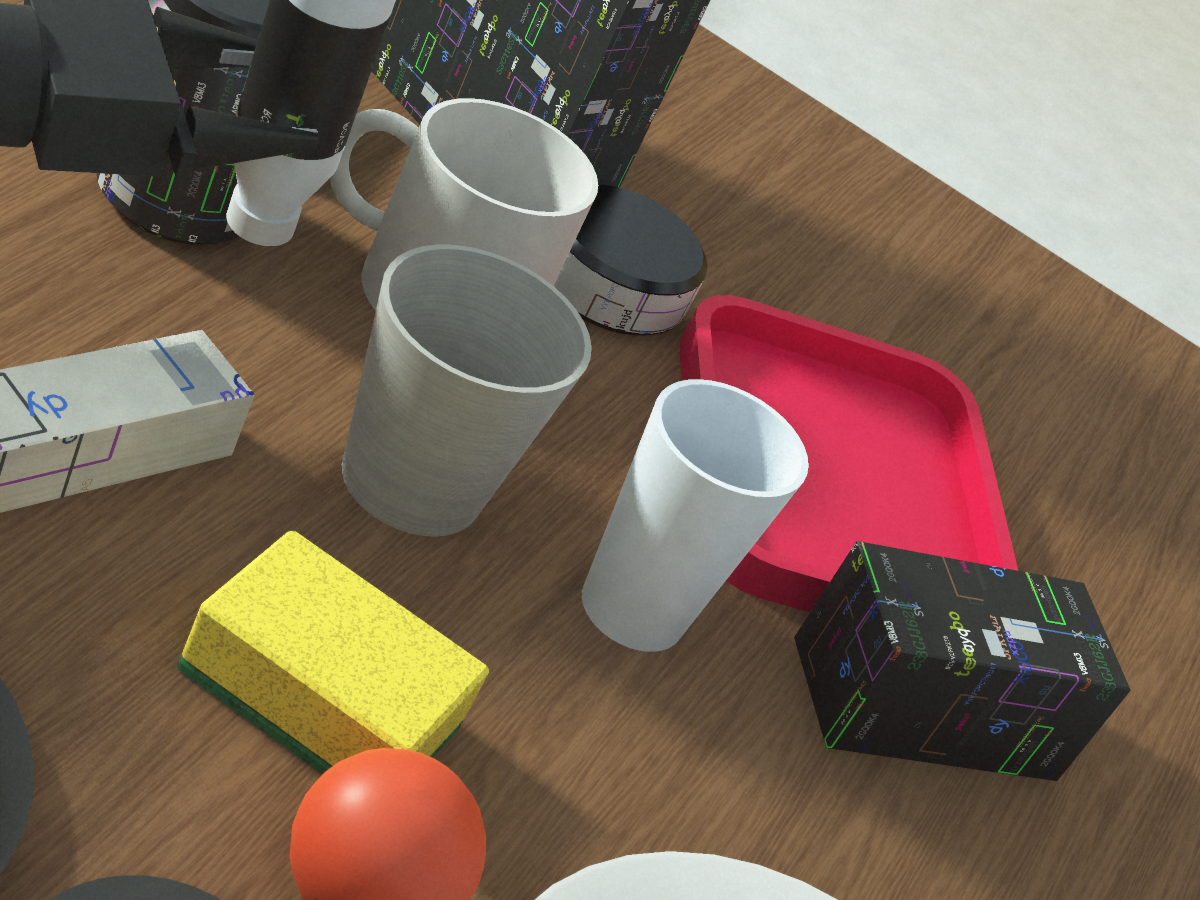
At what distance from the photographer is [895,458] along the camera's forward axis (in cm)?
107.2

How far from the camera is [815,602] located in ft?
3.139

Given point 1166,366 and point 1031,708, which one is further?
point 1166,366

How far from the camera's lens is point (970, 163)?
10.434 feet

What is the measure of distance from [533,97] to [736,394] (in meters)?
0.260

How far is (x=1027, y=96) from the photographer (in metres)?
3.437

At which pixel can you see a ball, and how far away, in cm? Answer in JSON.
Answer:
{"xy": [388, 831], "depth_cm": 69.4}

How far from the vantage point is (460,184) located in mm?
944

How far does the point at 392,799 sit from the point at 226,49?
344mm

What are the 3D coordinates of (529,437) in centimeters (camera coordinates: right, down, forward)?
(-2.9, -0.5, 87.0)

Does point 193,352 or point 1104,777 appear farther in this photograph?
point 1104,777

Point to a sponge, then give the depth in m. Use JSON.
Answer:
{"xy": [328, 659], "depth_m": 0.774}

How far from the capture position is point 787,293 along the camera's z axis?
1.155m

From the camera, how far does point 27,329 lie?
2.947 feet

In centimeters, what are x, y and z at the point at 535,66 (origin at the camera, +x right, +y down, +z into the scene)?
(-3.2, -19.2, 106.2)

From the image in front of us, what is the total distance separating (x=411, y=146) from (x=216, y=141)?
163mm

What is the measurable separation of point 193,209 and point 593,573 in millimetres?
252

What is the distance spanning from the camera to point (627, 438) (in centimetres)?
100.4

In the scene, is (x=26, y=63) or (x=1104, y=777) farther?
(x=1104, y=777)
